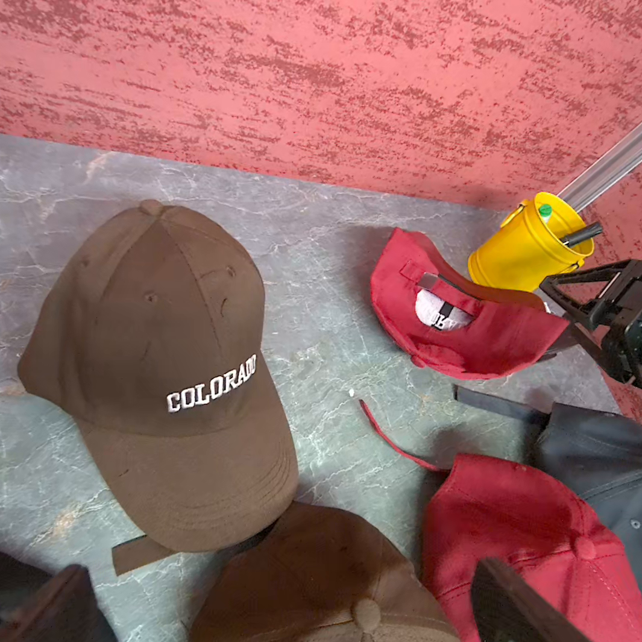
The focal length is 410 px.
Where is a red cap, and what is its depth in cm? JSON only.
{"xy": [494, 332], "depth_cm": 44.8}
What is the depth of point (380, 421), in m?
0.420
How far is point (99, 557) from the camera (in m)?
0.283
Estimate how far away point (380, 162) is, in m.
0.541
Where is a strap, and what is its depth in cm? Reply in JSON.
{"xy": [401, 453], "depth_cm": 40.3}
